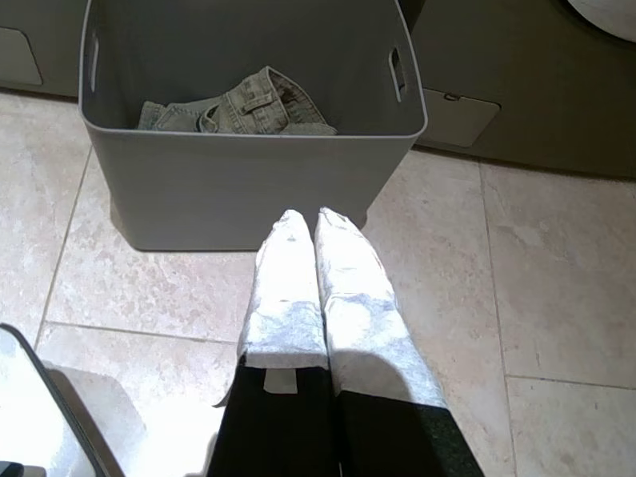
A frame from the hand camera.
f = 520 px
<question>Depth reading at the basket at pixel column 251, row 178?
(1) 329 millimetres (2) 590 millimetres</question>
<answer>(2)</answer>
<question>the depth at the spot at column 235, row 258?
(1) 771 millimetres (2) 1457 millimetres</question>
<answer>(1)</answer>
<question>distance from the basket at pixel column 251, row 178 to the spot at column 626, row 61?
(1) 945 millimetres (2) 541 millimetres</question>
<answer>(2)</answer>
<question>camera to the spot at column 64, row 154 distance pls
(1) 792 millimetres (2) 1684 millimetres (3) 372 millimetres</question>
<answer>(1)</answer>
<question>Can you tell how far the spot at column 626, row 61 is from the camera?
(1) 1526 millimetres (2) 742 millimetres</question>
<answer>(2)</answer>
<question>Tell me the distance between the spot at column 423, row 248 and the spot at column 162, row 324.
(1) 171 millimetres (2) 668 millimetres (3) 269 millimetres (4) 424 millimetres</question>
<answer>(4)</answer>
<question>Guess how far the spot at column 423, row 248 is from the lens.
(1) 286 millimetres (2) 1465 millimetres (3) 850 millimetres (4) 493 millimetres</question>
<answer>(3)</answer>
